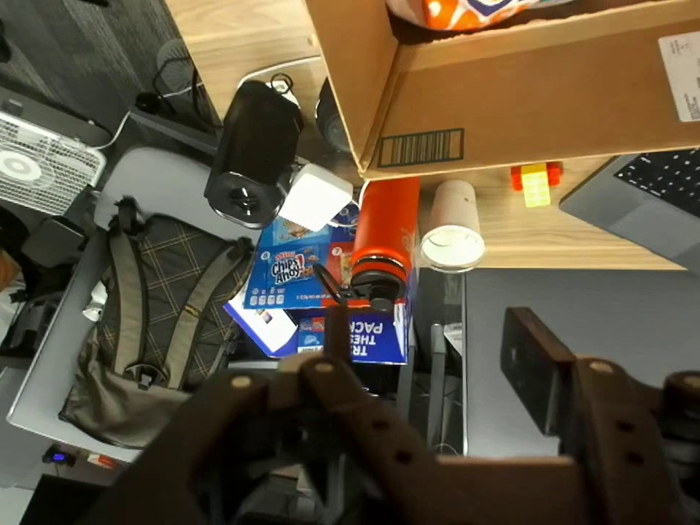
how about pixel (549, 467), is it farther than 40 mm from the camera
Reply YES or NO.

YES

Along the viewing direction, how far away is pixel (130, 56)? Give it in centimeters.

165.1 cm

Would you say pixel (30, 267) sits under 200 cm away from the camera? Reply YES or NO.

NO

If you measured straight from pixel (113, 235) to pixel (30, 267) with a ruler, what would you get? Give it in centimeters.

168.8 cm

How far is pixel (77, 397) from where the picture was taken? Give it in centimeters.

133.5 cm

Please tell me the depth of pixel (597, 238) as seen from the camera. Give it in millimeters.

883 mm

